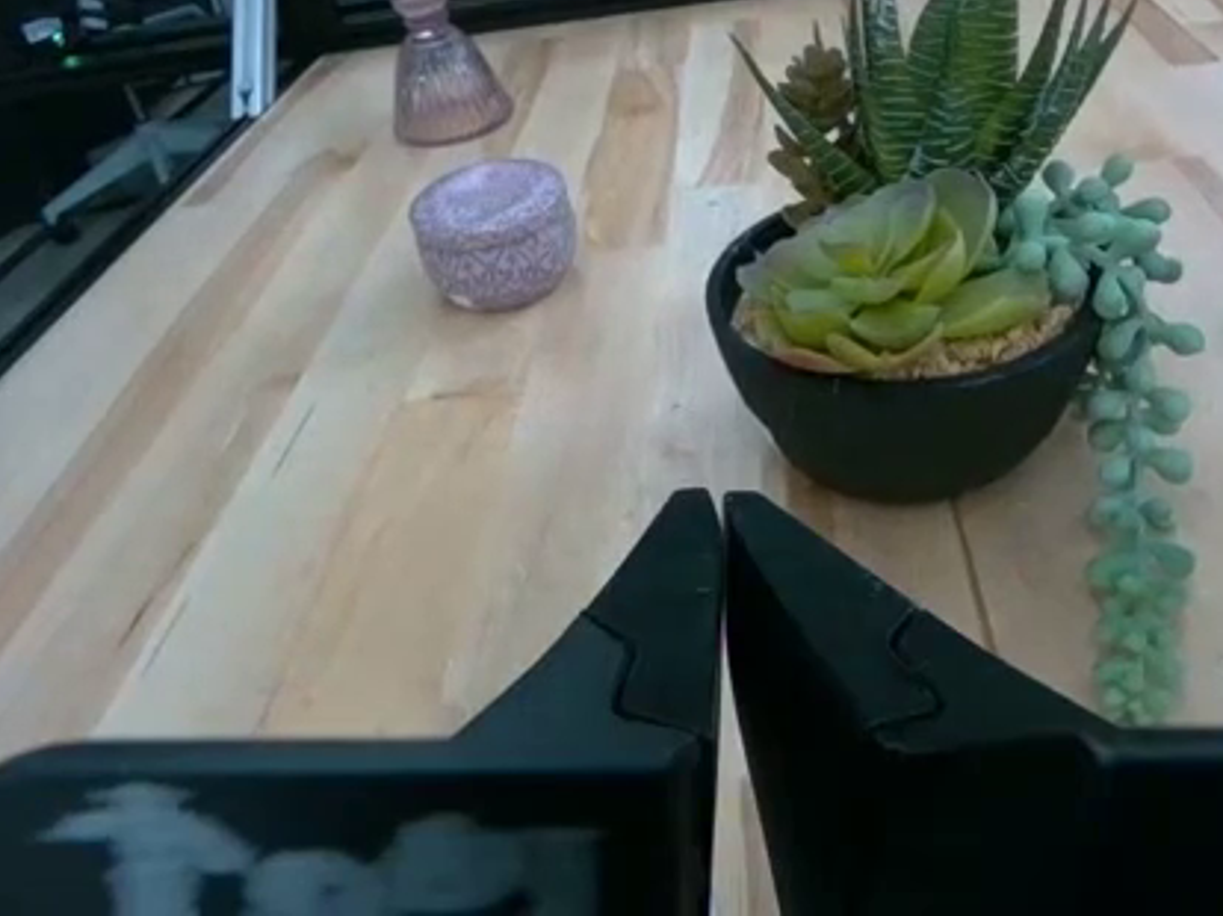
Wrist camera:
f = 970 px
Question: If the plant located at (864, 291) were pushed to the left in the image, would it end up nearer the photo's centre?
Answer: yes

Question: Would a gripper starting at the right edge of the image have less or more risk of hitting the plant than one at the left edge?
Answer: more

